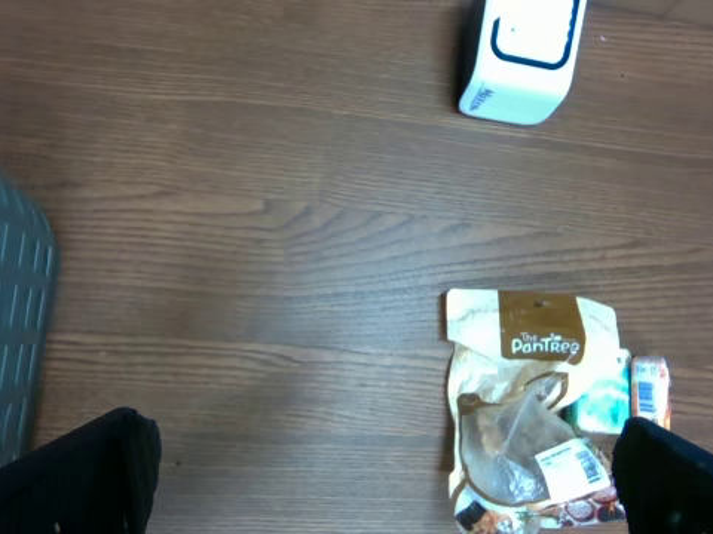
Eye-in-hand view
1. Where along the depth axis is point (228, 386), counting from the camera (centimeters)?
The depth is 39.8 cm.
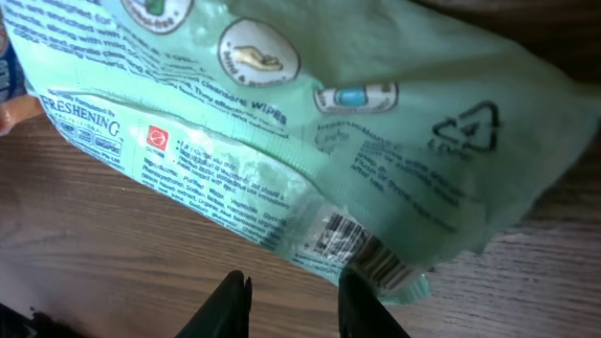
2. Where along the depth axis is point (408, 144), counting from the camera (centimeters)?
The depth is 6.1 cm.
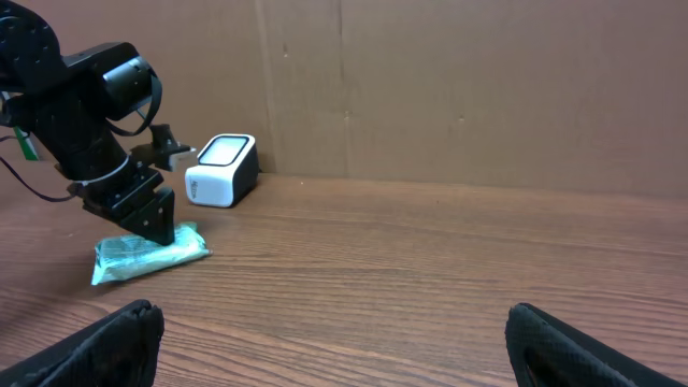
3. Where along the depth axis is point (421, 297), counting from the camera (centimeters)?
The depth is 36.3 cm.
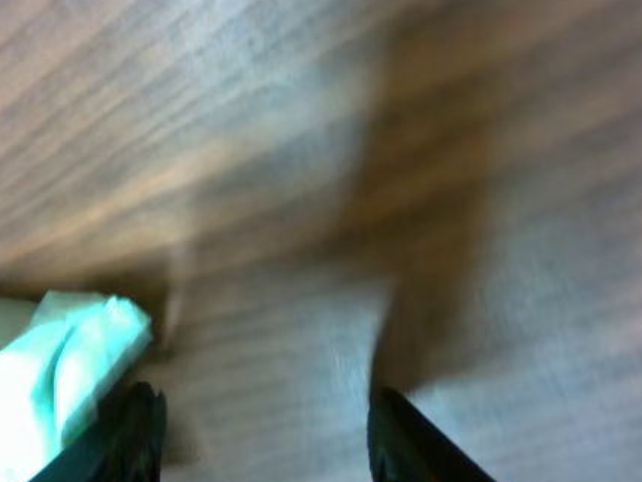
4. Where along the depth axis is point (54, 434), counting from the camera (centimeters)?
The depth is 8.3 cm.
